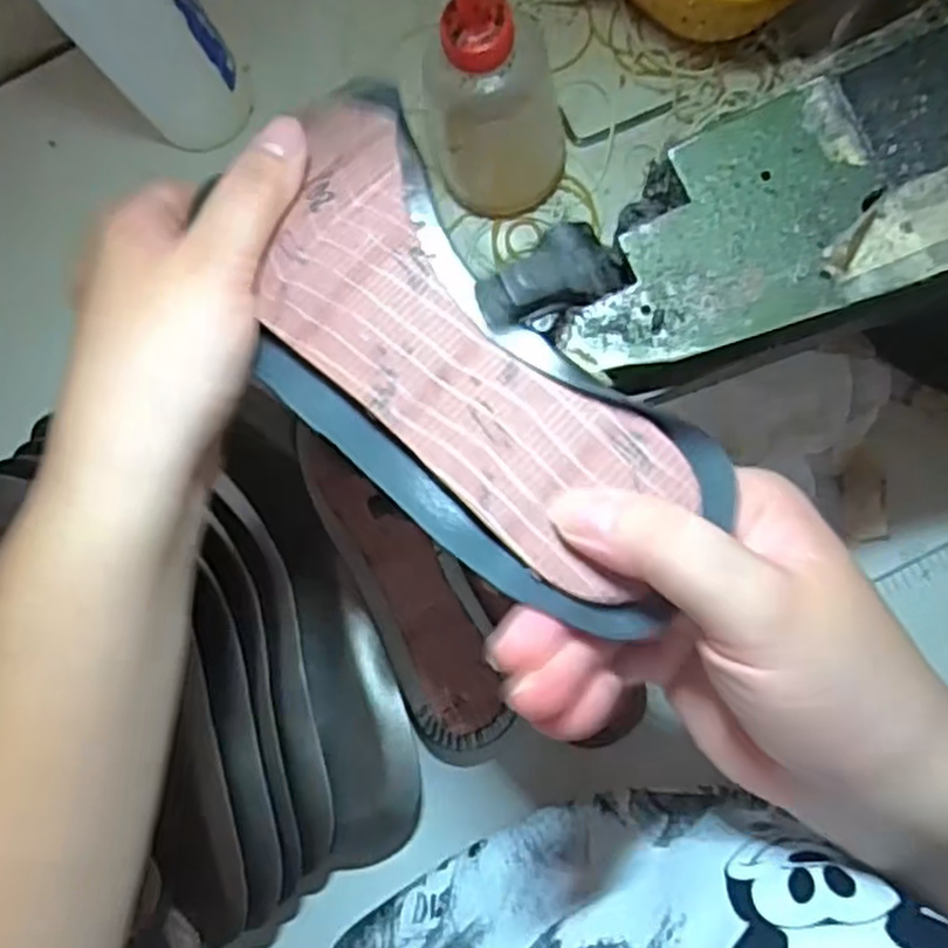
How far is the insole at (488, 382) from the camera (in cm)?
25.3
